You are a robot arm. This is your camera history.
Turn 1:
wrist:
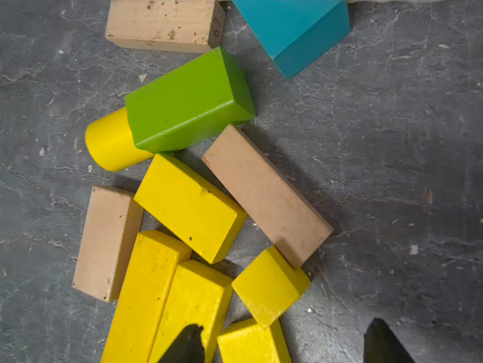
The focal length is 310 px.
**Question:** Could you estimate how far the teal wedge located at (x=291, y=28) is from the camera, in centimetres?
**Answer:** The camera is separated from the teal wedge located at (x=291, y=28) by 13.7 cm.

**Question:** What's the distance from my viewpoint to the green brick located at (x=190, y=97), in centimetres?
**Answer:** From the lens, the green brick located at (x=190, y=97) is about 15.8 cm away.

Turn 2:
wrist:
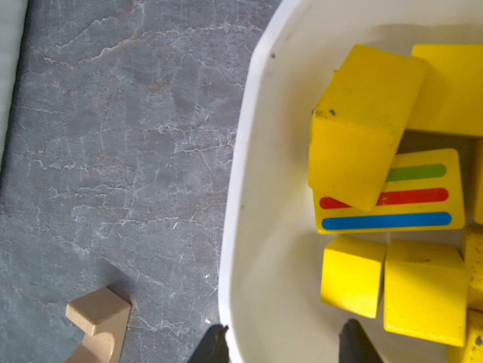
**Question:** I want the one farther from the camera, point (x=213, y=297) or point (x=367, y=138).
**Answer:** Of point (x=213, y=297) and point (x=367, y=138), the one sitting further away is point (x=213, y=297).

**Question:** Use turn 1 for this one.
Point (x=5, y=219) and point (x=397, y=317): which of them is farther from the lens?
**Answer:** Seen from the camera, of point (x=5, y=219) and point (x=397, y=317) the further one is point (x=5, y=219).

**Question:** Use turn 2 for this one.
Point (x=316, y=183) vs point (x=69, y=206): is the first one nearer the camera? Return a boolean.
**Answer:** True

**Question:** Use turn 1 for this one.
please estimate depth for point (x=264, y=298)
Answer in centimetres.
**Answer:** Relative to the camera, point (x=264, y=298) sits at a depth of 14.3 cm.

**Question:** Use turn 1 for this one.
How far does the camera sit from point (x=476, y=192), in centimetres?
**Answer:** The depth of point (x=476, y=192) is 12.8 cm.

